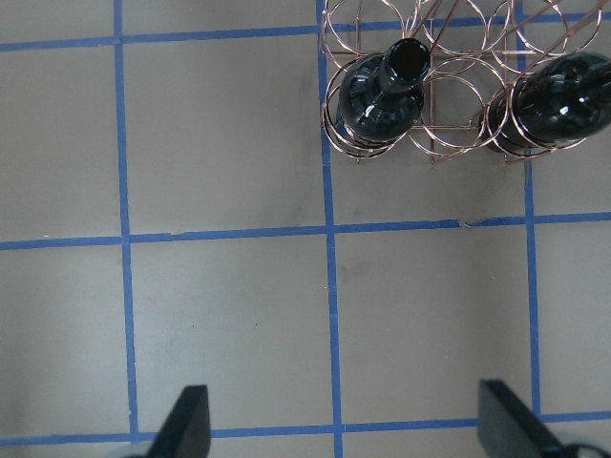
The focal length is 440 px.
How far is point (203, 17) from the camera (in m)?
0.52
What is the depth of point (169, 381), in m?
0.53
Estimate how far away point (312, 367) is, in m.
0.53
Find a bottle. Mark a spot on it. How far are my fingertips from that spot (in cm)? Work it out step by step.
Where the fingertips would meet: at (341, 391), depth ~ 16.0 cm
Bottle: at (380, 105), depth ~ 33.8 cm
Ahead = object depth - fingertip depth = 33.8 - 16.0 = 17.8 cm
Right of the fingertips ~ 4.2 cm
Down from the fingertips ~ -15.3 cm
Total distance = sqrt(ahead**2 + right**2 + down**2) = sqrt(17.8**2 + 4.2**2 + (-15.3)**2) = 23.8 cm
